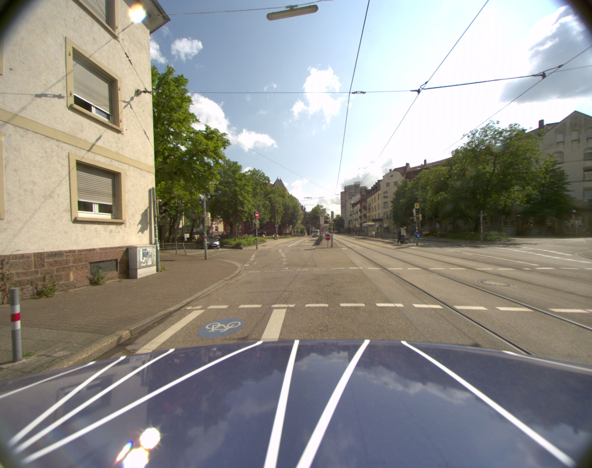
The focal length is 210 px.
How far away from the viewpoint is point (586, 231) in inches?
1343

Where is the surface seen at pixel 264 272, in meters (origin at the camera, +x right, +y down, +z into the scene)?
(-1.46, 1.57, 9.20)

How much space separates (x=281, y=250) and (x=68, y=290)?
14.9 m

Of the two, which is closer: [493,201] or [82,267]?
[82,267]

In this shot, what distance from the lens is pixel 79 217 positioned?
5.89m

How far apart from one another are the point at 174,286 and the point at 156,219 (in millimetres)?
2829

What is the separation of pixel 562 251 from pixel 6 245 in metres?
24.4

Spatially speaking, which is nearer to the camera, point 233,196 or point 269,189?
point 233,196

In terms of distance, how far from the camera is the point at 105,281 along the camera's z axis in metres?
6.28

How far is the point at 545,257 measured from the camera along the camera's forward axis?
1093cm

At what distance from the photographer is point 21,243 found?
4.60 m

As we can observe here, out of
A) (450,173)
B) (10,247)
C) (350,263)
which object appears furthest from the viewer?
(450,173)

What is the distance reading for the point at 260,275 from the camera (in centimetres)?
867

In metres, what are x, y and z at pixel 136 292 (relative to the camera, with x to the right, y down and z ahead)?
(-4.63, 1.62, 5.97)

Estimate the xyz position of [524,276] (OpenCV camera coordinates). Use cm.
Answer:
(743, 131, 678)

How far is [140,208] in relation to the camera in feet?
24.9

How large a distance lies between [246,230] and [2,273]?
203 ft

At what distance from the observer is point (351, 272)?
8.01 metres

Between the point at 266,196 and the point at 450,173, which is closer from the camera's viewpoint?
the point at 450,173

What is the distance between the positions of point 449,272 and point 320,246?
14324mm

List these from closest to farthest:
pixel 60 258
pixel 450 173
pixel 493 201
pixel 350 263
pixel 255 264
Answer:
1. pixel 60 258
2. pixel 350 263
3. pixel 255 264
4. pixel 493 201
5. pixel 450 173

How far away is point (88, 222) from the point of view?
6.08m

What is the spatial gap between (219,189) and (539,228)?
55963mm
